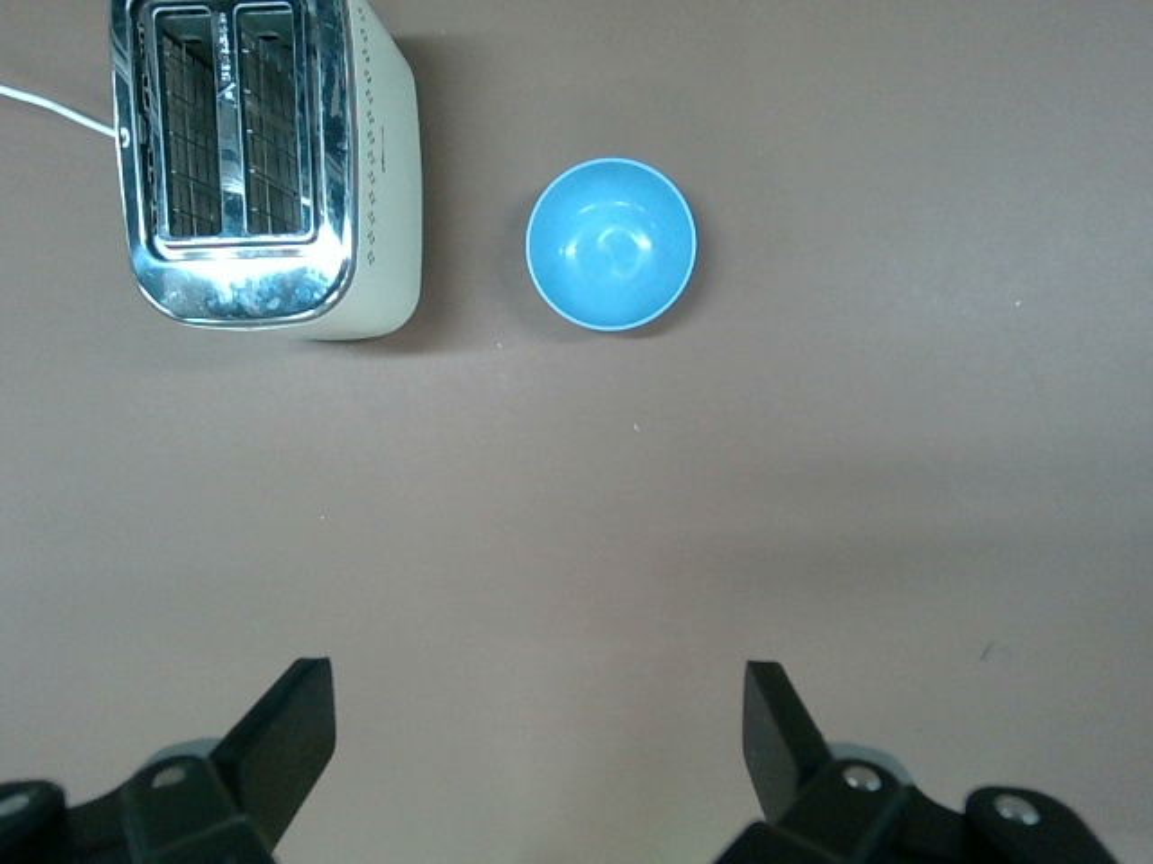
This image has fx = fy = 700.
[request] Would the blue bowl at <609, 243> go between two walls 7 cm apart?
[reply] No.
